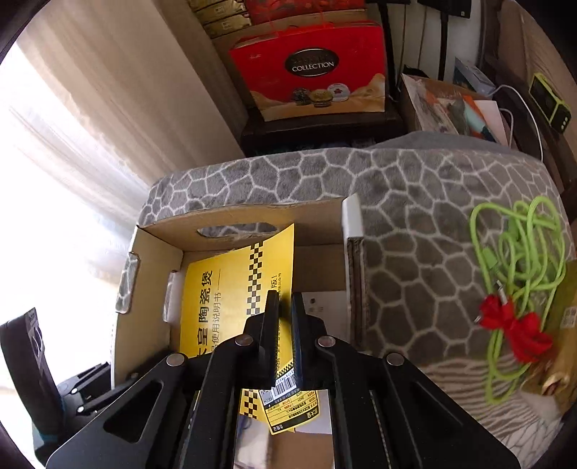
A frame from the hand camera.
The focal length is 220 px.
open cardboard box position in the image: (245, 217)
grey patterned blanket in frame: yes
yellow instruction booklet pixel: (224, 289)
